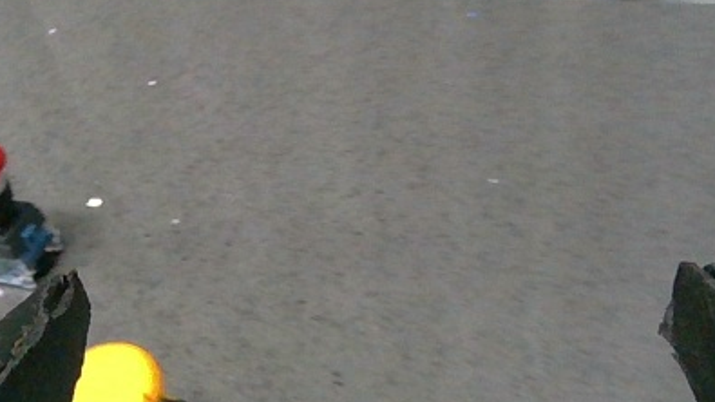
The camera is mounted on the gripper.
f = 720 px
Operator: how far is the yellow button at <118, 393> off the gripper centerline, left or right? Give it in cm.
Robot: Left: 6.8 centimetres.
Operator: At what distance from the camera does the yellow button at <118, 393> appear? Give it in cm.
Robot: 23.9 centimetres.
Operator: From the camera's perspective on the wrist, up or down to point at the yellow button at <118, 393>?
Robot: Down.
